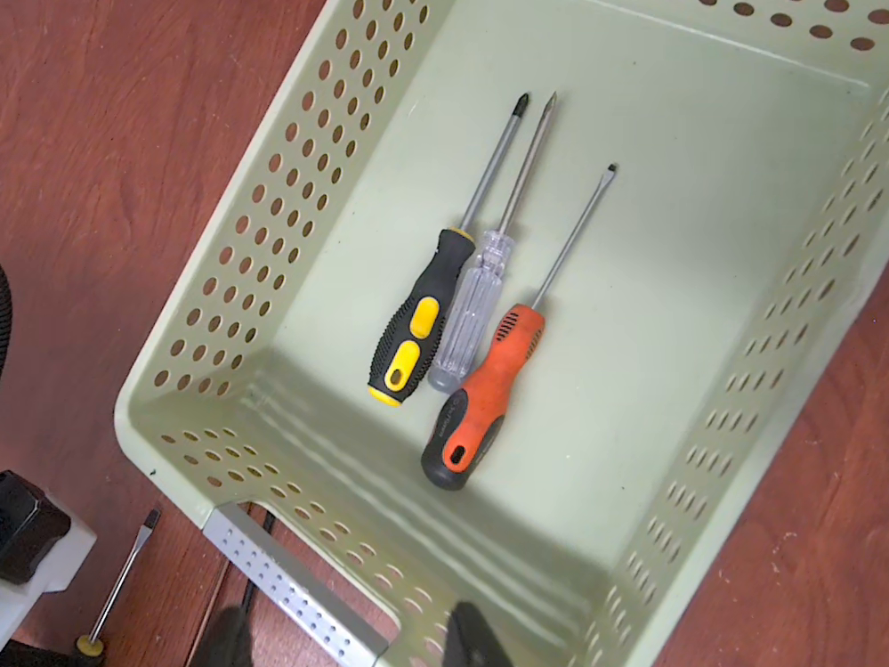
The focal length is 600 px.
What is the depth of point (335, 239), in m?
0.330
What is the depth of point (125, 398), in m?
0.261
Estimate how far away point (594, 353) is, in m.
0.270
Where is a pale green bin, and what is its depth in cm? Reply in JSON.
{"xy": [769, 77], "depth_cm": 26.5}
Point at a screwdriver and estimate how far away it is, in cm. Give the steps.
Position in the image: (408, 345)
Edge pixels: (381, 401), (520, 122)
Size in the image = sqrt((520 - 381)^2 + (401 - 122)^2) = 312 px
Actual size: about 14.7 cm
Distance from the camera = focal length * actual size / size in the image = 600 * 14.7 / 312 = 28.3 cm
